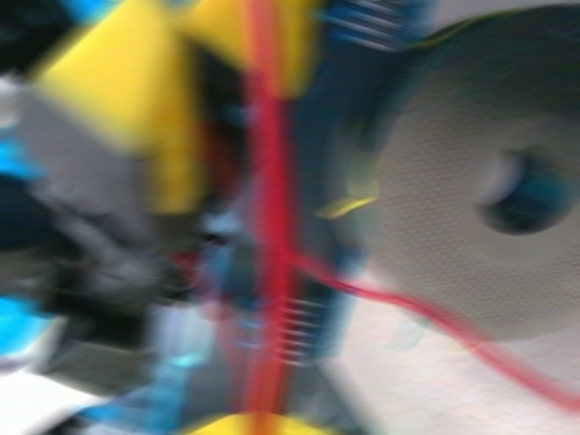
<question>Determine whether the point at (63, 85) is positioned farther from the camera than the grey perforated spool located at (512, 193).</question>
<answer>No.</answer>
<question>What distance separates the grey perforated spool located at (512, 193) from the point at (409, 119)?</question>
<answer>~128 millimeters.</answer>
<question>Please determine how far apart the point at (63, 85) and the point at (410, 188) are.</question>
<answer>~210 millimeters.</answer>
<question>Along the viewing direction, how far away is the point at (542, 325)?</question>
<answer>~340 millimeters.</answer>
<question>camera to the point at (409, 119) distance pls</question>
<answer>~285 millimeters.</answer>
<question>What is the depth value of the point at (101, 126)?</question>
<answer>~130 millimeters.</answer>
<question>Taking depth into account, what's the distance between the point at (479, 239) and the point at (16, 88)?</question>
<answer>~258 millimeters.</answer>
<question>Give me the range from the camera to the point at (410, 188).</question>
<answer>~297 millimeters.</answer>
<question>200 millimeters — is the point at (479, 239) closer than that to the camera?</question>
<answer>No.</answer>
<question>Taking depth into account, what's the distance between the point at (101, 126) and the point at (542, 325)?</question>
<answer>~313 millimeters.</answer>
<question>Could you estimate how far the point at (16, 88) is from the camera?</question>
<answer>~199 millimeters.</answer>
